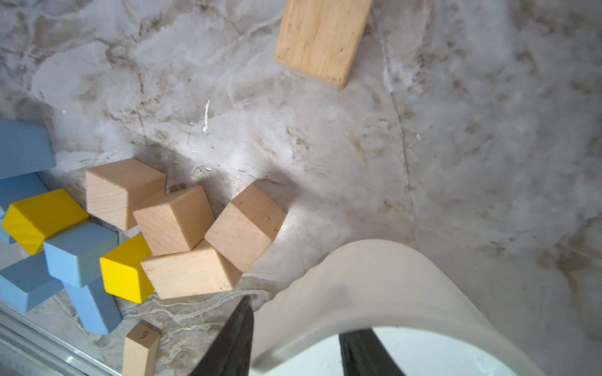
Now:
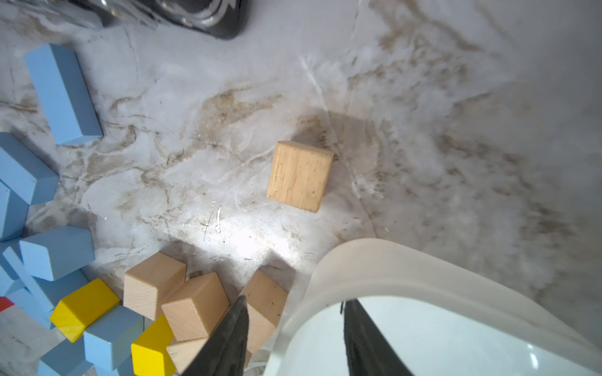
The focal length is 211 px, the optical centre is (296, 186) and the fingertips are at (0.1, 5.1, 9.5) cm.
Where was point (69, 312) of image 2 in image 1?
[23, 219]
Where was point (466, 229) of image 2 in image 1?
[519, 139]
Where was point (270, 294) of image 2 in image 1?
[266, 209]
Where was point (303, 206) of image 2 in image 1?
[324, 73]
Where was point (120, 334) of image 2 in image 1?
[89, 249]
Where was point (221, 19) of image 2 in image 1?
out of view
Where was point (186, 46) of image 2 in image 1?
out of view
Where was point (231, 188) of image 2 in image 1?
[224, 73]
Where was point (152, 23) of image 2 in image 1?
out of view
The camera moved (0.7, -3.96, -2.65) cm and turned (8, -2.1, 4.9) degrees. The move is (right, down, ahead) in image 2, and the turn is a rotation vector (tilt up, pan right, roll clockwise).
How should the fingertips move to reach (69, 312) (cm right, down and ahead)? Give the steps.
In image 1: (23, 219)
Lens distortion: small, but non-square pixels can throw off triangulation
Depth by eye ≈ 17.6 cm
Right of the camera ≈ -19.0 cm
Down from the camera ≈ 9.8 cm
Offset = (right, down, depth) − fingertips = (-19.0, 9.8, 17.6) − (0.1, 5.1, 9.5) = (-19.1, 4.7, 8.1) cm
Between the fingers? no
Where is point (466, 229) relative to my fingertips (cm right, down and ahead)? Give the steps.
In image 1: (519, 139)
Lens distortion: small
Without the rotation = (519, 139) rotated by (-8, 2.1, -4.9) degrees = (526, 149)
Parallax in y = 149 − 229 = -80 px
Pixels from centre = 149 − 186 = -37 px
Depth = (focal length × move down − pixels from centre × move ahead) / parallax = (211 × (-3.96) − (-37) × (-2.65)) / (-80) = (-835.56 − 98.05) / (-80) = -933.61 / (-80) = 11.7 cm
Right of the camera ≈ 9.4 cm
Down from the camera ≈ 2.2 cm
Offset = (right, down, depth) − fingertips = (9.4, 2.2, 11.7) − (0.1, 5.1, 9.5) = (9.3, -2.9, 2.2) cm
Between the fingers? no
